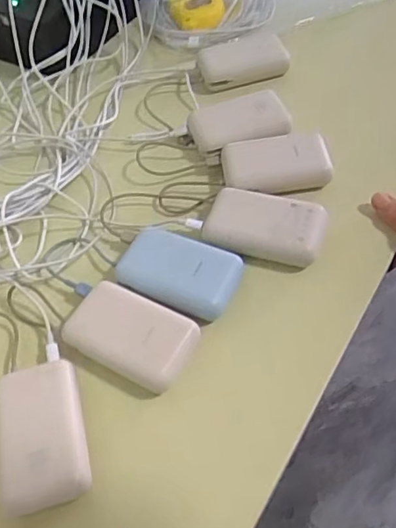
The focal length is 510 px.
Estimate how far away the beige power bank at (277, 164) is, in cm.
50.8
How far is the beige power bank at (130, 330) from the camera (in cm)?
41.6
